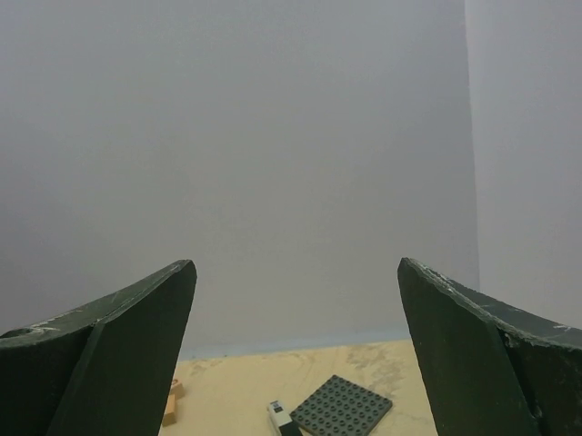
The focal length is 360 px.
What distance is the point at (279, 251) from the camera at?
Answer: around 77.0 centimetres
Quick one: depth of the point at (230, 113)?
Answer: around 70.4 centimetres
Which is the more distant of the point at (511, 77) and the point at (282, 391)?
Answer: the point at (282, 391)
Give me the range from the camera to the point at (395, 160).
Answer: around 70.2 centimetres
